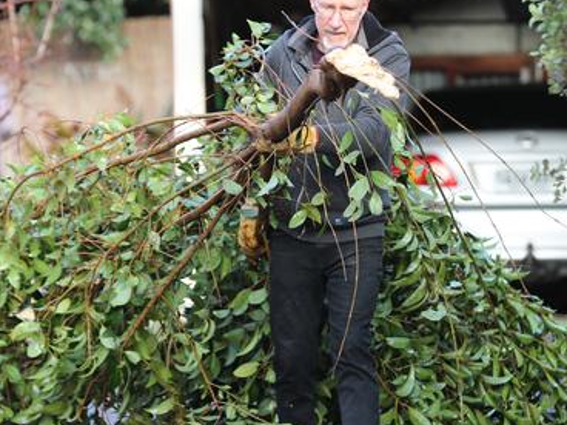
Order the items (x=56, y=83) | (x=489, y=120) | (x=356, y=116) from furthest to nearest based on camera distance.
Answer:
(x=56, y=83), (x=489, y=120), (x=356, y=116)

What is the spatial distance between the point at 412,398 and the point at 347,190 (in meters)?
0.83

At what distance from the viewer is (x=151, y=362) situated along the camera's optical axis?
9.37 metres

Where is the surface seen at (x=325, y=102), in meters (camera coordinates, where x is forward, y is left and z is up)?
(8.44, -0.13, 0.33)

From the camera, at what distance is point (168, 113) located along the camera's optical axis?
2926 centimetres

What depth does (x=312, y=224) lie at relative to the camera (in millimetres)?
9221

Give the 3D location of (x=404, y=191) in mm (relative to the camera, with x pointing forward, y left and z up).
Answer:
(9490, -402, 69)

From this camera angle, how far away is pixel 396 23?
2999cm

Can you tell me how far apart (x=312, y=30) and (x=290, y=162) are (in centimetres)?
66

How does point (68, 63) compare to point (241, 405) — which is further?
point (68, 63)

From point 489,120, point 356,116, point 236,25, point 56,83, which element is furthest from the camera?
point 56,83

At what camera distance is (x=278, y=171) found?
8767 millimetres

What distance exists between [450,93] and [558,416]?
423 inches

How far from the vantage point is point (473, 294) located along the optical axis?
10050 mm

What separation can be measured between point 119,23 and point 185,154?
870 inches

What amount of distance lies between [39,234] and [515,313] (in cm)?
177

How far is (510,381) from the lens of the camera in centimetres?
1009

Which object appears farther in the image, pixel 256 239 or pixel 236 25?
pixel 236 25

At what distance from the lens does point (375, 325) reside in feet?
32.0

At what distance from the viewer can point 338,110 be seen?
9.10 meters

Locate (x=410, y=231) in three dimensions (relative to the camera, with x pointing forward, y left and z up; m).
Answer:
(9.55, -0.43, -0.06)

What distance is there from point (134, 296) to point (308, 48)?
3.25 feet

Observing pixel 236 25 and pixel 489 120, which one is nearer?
pixel 489 120
